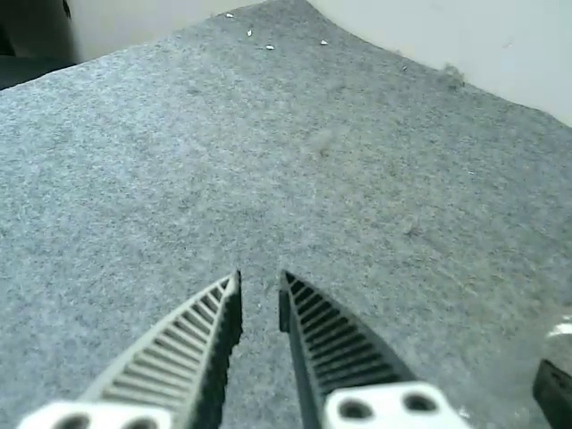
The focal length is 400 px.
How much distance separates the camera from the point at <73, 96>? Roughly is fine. 32 centimetres
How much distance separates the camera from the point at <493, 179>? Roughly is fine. 30 centimetres
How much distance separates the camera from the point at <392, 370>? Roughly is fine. 9 centimetres
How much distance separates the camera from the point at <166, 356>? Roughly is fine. 9 centimetres
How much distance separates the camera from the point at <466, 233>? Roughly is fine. 26 centimetres
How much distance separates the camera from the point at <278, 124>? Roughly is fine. 32 centimetres
